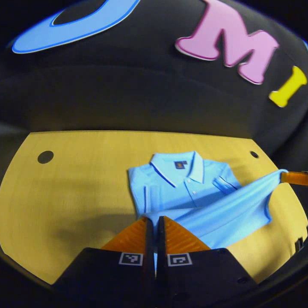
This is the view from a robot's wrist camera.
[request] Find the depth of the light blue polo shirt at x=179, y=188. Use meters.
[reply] approximately 0.335 m
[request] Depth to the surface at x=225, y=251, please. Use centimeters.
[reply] approximately 5.8 cm
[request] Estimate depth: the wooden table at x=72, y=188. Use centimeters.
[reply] approximately 27.9 cm
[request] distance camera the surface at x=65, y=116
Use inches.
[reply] approximately 13.1 in
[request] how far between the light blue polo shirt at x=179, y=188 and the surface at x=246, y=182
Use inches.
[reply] approximately 10.7 in
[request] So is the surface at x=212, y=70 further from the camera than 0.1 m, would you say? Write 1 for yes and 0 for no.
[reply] 1
